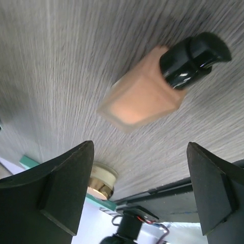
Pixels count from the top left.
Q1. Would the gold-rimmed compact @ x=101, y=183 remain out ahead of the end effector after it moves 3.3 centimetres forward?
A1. yep

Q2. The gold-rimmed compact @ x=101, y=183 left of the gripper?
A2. yep

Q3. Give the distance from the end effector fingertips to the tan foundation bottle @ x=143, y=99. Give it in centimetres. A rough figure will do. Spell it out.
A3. four centimetres

